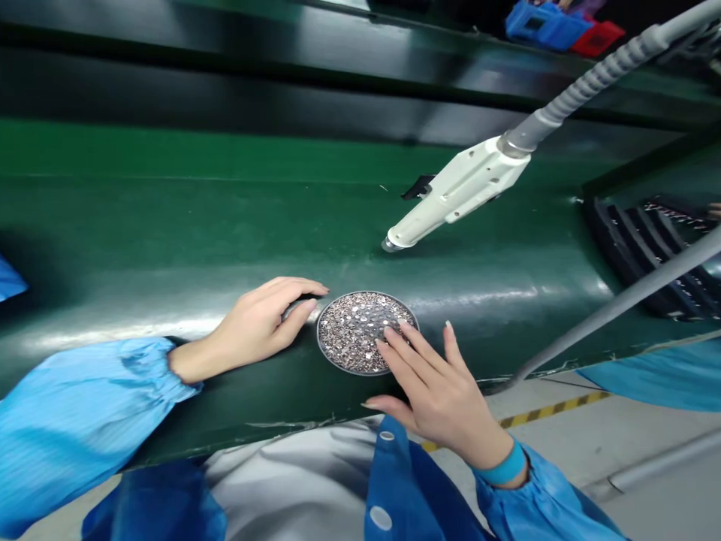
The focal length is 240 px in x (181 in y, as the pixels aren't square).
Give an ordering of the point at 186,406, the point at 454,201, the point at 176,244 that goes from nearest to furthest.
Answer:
1. the point at 454,201
2. the point at 186,406
3. the point at 176,244

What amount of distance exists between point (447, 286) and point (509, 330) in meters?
0.115

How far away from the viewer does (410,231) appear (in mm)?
238

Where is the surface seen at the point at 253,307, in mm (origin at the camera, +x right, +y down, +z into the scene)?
(-92, 42, 198)

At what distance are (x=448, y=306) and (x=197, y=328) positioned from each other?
30.1 cm

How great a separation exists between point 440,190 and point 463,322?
0.231 meters

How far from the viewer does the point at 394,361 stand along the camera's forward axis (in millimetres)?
242

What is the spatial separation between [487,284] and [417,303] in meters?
0.121

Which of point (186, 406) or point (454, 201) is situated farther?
point (186, 406)

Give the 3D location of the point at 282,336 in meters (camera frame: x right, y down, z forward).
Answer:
(-0.070, 0.079, 0.209)

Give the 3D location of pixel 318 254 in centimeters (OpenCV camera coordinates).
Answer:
(-5.4, -2.7, 30.6)

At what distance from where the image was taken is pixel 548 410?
1.224 meters

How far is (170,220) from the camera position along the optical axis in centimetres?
26.8

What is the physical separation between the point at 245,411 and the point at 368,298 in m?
0.193

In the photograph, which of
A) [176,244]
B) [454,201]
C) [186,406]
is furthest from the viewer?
[176,244]

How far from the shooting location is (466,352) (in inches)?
12.13

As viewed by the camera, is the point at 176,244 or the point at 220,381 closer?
the point at 220,381

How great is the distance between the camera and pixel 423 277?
33.5cm

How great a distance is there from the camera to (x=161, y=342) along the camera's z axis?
0.204m

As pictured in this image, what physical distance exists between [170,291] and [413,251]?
1.004 feet

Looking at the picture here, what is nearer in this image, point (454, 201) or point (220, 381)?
point (454, 201)

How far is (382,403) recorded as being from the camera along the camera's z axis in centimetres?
20.8

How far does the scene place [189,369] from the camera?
0.182m
